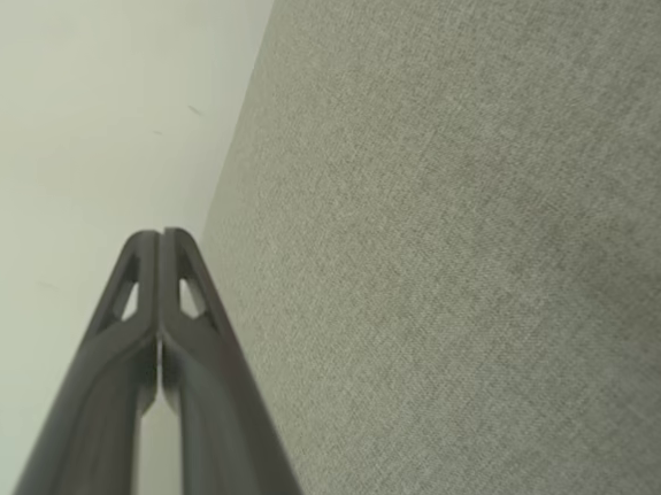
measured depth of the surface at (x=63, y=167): 56.8 centimeters
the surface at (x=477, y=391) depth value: 19.2 centimeters
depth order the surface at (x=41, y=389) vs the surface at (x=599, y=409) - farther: the surface at (x=41, y=389)
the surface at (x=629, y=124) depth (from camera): 16.5 centimeters
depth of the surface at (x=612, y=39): 17.2 centimeters
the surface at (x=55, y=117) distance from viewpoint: 54.0 centimeters
